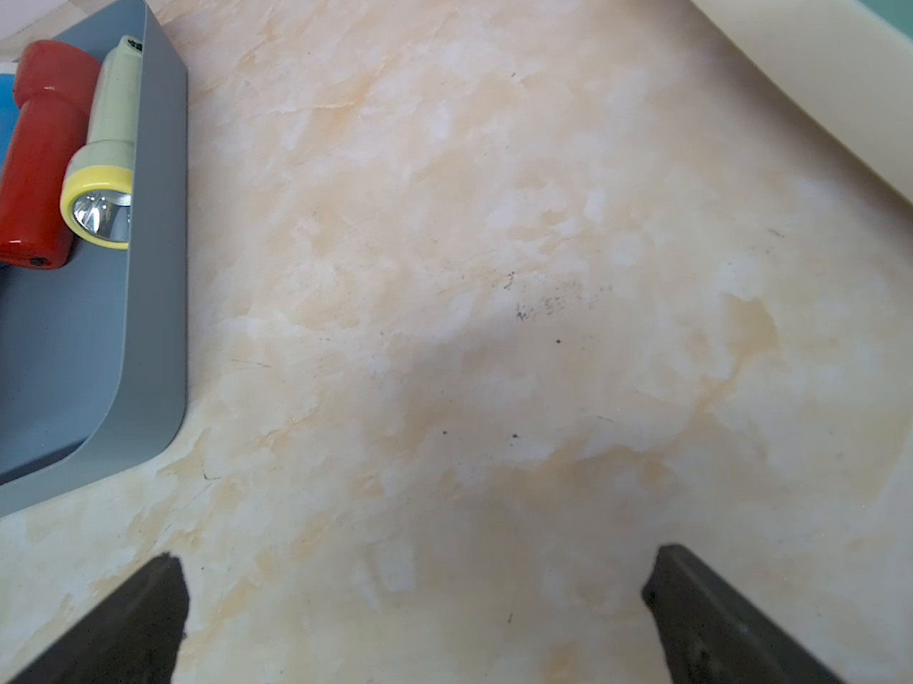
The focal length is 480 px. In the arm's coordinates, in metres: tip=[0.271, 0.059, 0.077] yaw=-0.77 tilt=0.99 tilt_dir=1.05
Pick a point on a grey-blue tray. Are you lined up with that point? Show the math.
Grey-blue tray: pixel (50, 394)
Where the gripper would land if lowered straight down: (499, 584)
Gap right in the image ~ -0.223 m
Gap up in the image ~ 0.076 m
Image right, in the arm's axes = (cos(yaw), sin(yaw)) = (cos(-0.77), sin(-0.77)) = (0.718, -0.696)
Image up, in the arm's axes = (-sin(yaw), cos(yaw)) = (0.696, 0.718)
Move = gap right * image right + gap up * image up = -0.223 * (0.718, -0.696) + 0.076 * (0.696, 0.718) = (-0.107, 0.210) m
Target = tip + move = (0.271, 0.059) + (-0.107, 0.210) = (0.164, 0.269) m
Length of the move = sqrt((-0.107)**2 + 0.210**2) = 0.236 m
Lined up (within 0.02 m)? 0.236 >= 0.02, so no
